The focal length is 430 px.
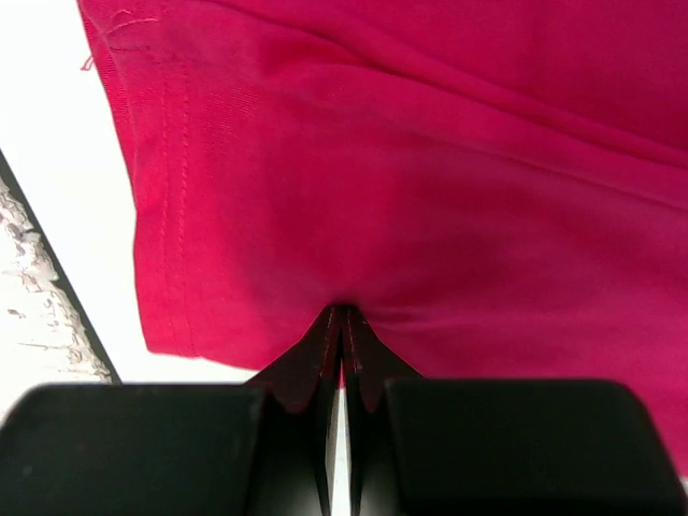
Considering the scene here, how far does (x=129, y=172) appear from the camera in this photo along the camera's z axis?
0.139 metres

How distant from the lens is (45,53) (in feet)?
0.426

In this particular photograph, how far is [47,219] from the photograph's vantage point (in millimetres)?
169

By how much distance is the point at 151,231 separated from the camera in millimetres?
146

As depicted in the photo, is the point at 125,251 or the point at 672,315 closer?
the point at 672,315

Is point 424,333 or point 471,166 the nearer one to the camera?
point 471,166

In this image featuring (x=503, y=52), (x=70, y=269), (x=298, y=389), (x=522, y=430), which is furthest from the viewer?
(x=70, y=269)

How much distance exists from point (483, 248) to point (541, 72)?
5.0 cm

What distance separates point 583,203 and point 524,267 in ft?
0.080

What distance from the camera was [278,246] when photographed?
13.9 cm

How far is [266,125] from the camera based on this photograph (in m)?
0.121

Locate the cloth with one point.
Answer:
(430,161)

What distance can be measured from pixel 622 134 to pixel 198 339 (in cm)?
15.7

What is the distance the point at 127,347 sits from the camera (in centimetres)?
20.2

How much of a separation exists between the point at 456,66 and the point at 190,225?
0.095 metres

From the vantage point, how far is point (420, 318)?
0.144m

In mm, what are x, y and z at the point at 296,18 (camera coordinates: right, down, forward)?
(-11, -61, 108)

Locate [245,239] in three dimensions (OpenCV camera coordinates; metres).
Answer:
(-0.031, -0.006, 0.141)
